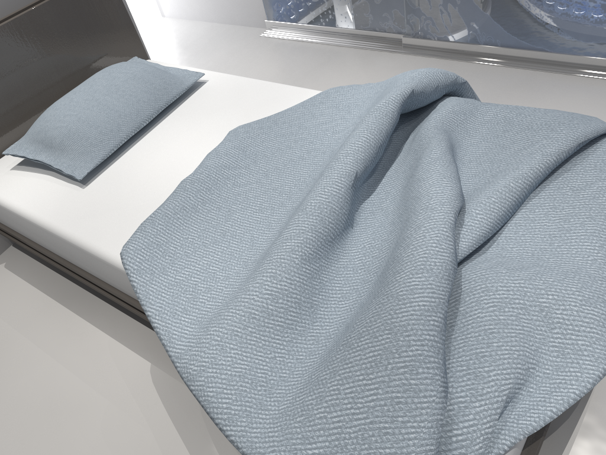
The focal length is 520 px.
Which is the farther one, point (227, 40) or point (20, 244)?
point (227, 40)

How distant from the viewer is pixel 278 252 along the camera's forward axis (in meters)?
1.24

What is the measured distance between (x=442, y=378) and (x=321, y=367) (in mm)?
247

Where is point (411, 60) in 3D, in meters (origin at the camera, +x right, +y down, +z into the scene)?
(0.59, -0.91, 2.86)

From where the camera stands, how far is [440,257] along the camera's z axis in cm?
108

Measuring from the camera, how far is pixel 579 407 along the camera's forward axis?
1383mm

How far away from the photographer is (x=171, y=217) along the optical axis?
1.48m

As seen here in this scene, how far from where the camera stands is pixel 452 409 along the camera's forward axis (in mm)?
940

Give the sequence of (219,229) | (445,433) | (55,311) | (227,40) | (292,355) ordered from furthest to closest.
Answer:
1. (227,40)
2. (55,311)
3. (219,229)
4. (292,355)
5. (445,433)

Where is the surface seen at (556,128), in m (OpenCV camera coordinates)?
(0.67, -0.26, 1.40)

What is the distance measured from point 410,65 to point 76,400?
2.24m

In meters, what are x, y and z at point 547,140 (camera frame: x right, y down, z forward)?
(0.64, -0.23, 1.37)

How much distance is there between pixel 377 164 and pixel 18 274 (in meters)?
1.63

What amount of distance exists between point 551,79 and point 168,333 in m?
2.14

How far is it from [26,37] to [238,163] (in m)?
1.14

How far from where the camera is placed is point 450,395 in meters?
0.96

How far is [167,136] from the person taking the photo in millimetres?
1955

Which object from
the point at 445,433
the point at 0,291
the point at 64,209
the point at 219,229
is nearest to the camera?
the point at 445,433

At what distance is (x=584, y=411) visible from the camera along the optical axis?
4.51 ft

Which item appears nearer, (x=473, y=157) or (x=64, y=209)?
(x=473, y=157)

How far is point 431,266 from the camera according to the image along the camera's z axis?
1067 millimetres

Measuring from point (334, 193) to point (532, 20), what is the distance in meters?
1.75

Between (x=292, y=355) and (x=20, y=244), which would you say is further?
(x=20, y=244)
